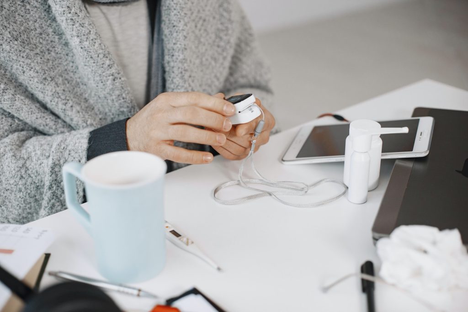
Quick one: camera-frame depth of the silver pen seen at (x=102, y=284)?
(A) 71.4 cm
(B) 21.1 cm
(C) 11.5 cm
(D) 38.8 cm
A
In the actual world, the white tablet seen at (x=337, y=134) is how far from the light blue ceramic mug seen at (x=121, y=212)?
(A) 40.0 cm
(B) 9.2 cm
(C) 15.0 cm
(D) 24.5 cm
A
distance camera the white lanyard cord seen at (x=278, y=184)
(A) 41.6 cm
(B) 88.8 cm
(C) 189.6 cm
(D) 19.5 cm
B
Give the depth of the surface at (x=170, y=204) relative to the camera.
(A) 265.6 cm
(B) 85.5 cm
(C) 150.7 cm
B
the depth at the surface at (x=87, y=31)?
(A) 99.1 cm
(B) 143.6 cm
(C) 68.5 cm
A
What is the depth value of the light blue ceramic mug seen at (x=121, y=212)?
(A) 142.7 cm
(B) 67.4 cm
B
